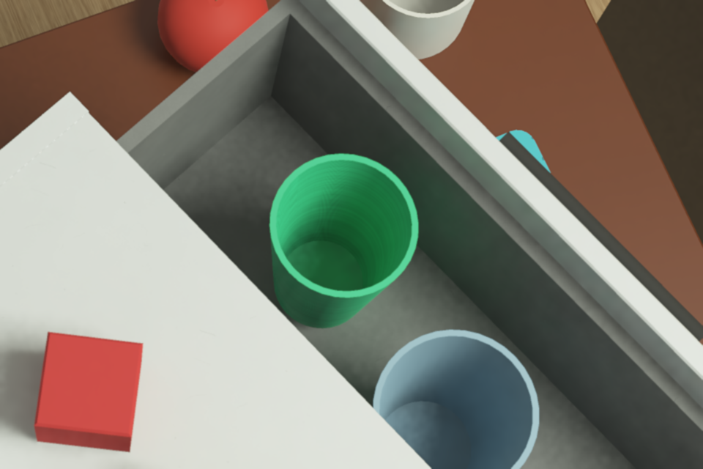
Depth-wise, the block @ (88,392) or the cup @ (339,237): which comes first?
Answer: The block
From the camera's point of view, is pixel (180,100) more than 190cm away? Yes or no?
Answer: No
What is the depth value of pixel (164,33)?
Answer: 142.0cm
